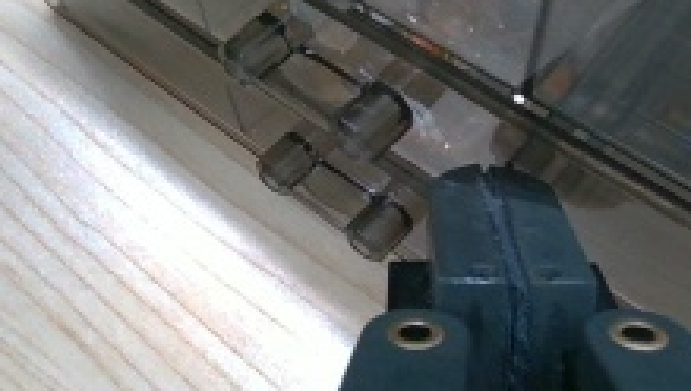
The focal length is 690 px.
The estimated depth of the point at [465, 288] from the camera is 0.08 meters.
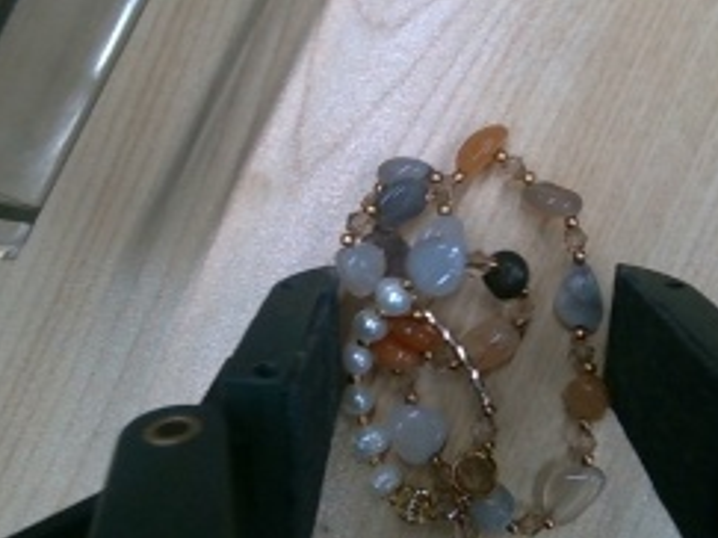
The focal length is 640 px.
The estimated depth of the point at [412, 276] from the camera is 0.11 meters.
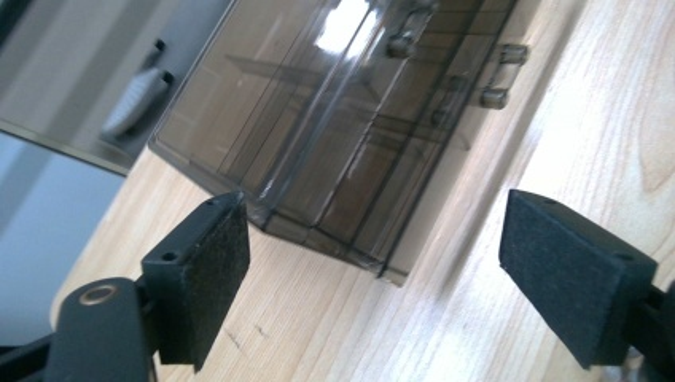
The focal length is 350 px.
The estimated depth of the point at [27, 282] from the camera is 1.13 meters.
